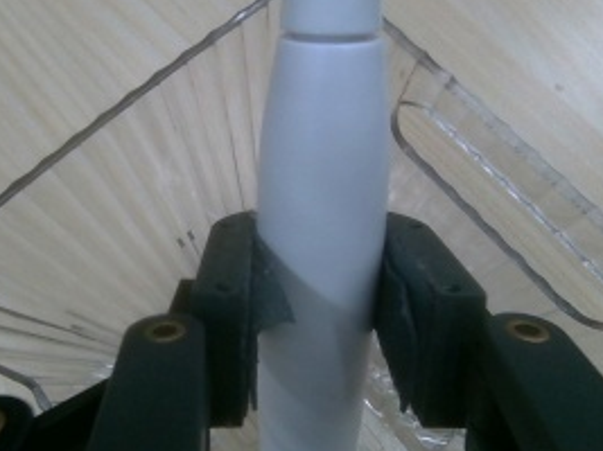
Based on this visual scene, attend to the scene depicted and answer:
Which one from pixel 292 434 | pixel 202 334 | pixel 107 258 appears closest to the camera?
pixel 202 334

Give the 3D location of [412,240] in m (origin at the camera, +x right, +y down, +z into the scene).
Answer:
(0.020, 0.003, 0.093)

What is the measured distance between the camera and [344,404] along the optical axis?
0.321ft

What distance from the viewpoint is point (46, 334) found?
17.4cm

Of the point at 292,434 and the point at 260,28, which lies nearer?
the point at 292,434

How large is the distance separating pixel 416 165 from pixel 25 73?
17.3 cm

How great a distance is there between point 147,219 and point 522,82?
0.173m

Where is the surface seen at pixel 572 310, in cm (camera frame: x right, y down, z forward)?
(10.2, 3.2, 19.3)

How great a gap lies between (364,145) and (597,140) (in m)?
0.180

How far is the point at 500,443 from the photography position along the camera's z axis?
0.069 m

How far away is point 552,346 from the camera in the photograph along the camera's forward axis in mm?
70

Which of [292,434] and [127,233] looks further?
[127,233]

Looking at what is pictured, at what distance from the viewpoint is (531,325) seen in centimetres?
7.4

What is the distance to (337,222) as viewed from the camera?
0.272ft

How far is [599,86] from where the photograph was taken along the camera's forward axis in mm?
224

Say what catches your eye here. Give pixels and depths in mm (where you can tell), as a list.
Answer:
- white toothbrush [324, 174]: 80 mm
- clear holder [73, 228]

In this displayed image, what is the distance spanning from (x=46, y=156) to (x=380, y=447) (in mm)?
171

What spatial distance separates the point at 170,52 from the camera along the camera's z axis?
8.37 inches
